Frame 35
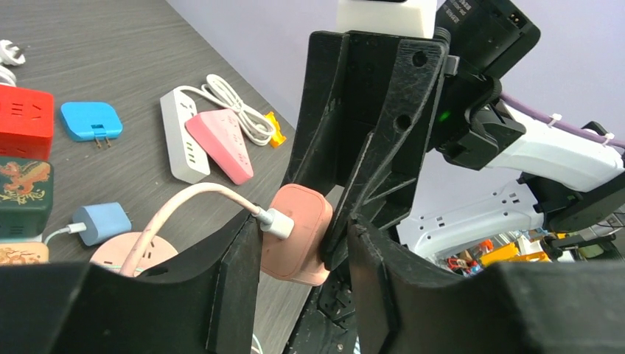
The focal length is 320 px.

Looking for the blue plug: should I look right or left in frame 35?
left
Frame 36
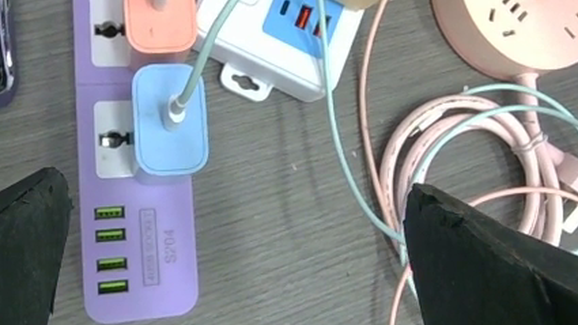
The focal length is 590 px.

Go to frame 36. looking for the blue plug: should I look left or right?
left
